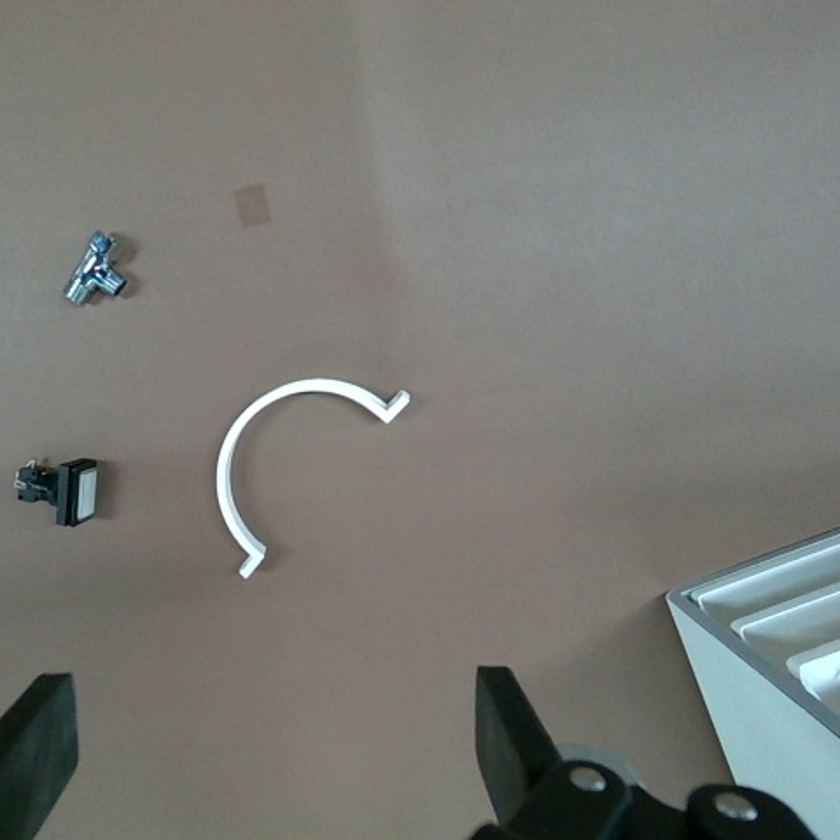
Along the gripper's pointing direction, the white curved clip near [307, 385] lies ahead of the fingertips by 38.5 cm.
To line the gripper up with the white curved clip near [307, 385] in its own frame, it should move 0.2 cm to the left and 6.2 cm up.
